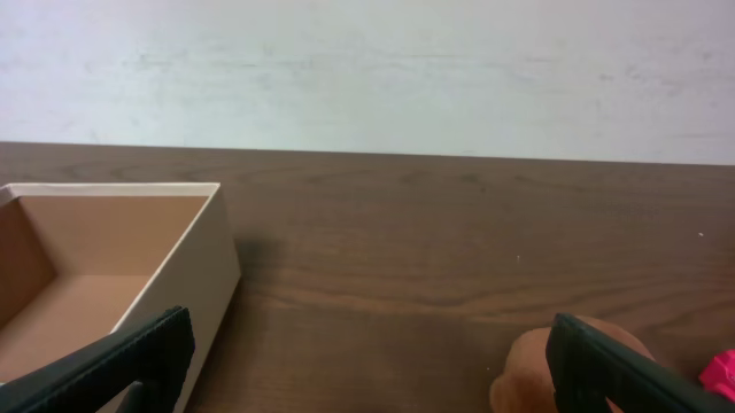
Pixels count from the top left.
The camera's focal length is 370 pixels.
Input: Say which is more distant from the camera: the spot at (x=94, y=165) or the spot at (x=540, y=374).
Output: The spot at (x=94, y=165)
Input: Is it more than 9.6 in from the camera to the spot at (x=634, y=306)?
Output: Yep
Input: What distance is the spot at (x=458, y=308) from the camera at?
Output: Approx. 12.8 in
Input: Camera distance of the spot at (x=320, y=171)?
Output: Approx. 21.9 in
Input: What is the distance between the camera and the spot at (x=732, y=134)?
Output: Approx. 21.1 in
